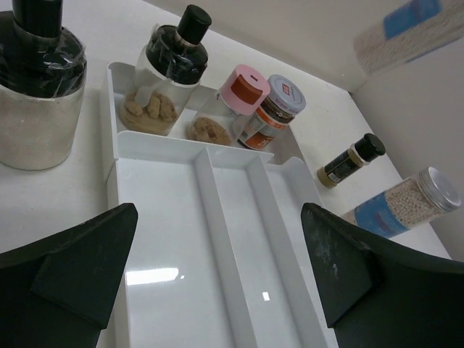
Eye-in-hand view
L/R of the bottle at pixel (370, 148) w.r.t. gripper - right
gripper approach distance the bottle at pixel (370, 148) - 0.215 m
